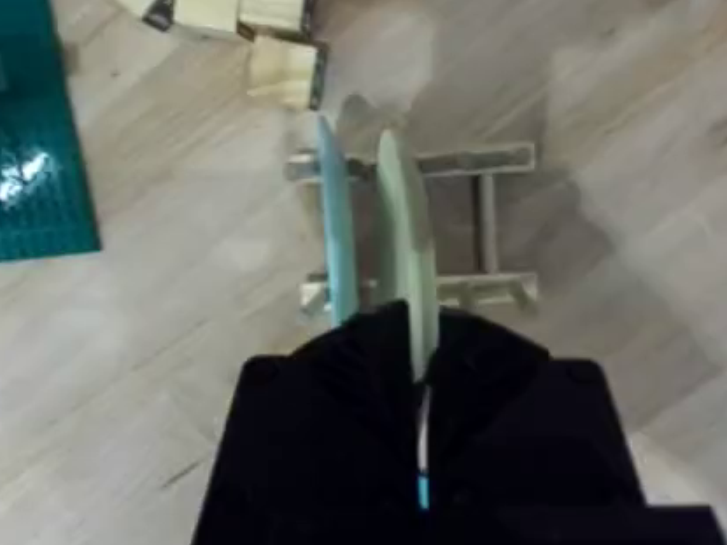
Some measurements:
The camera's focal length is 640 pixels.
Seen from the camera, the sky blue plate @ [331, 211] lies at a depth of 23.9cm.
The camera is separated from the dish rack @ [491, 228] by 33.4cm.
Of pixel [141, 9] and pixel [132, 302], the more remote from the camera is pixel [132, 302].
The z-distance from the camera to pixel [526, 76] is 32.8cm.
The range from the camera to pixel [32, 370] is 38.7cm.
